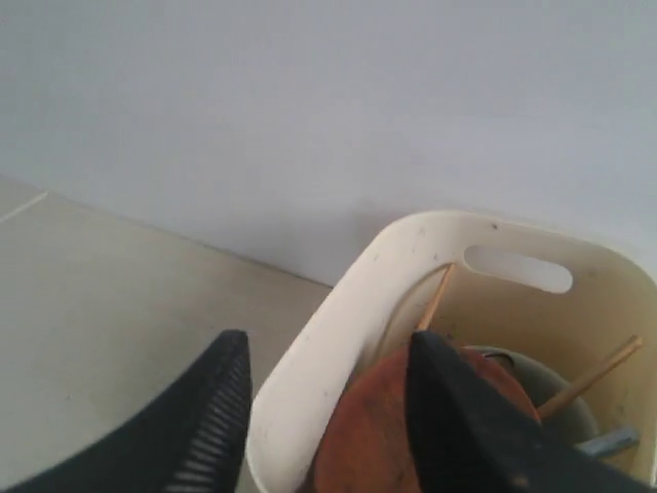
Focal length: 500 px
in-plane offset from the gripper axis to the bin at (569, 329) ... right 7 inches, down 5 inches
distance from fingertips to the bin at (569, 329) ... 12 inches
